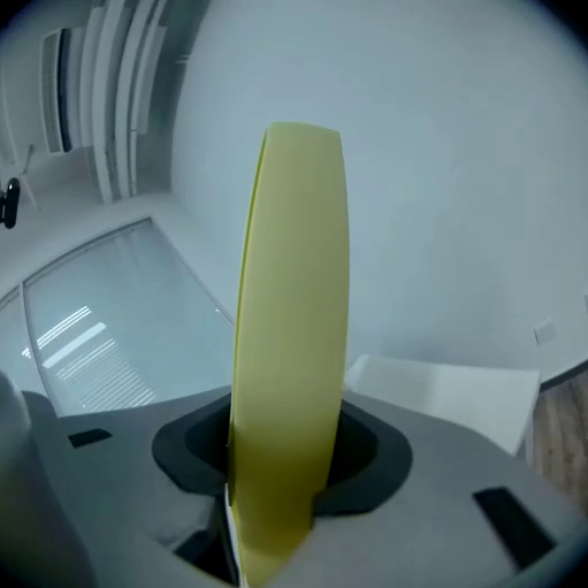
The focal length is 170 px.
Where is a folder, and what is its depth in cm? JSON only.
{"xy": [290, 311], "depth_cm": 7.3}
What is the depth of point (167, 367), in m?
0.769
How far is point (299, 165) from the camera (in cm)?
8.2
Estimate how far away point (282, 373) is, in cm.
7.0
